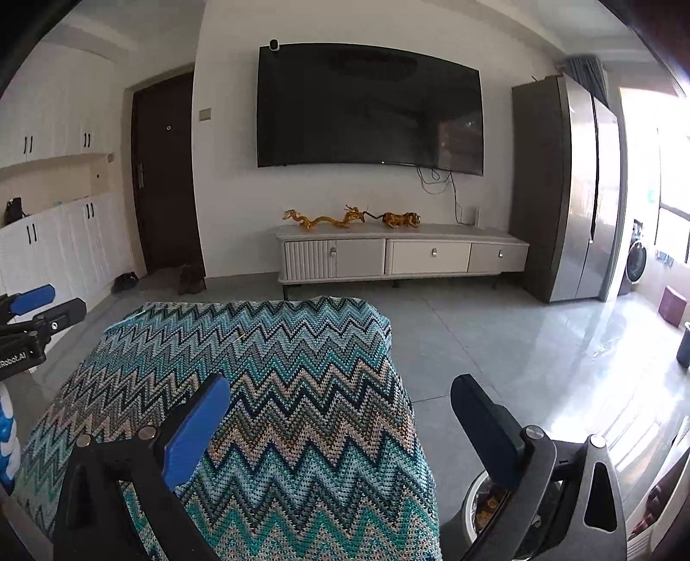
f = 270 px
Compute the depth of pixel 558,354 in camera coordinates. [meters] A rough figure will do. I'd say 1.05 meters.
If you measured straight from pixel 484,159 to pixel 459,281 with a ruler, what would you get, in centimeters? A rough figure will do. My estimate is 99 centimeters.
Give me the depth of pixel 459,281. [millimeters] Roughly 1887 millimeters from the viewpoint.
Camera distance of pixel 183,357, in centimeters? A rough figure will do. I'd estimate 39 centimeters.
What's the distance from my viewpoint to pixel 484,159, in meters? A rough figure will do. 1.61 meters or so.
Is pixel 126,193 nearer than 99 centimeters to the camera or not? nope
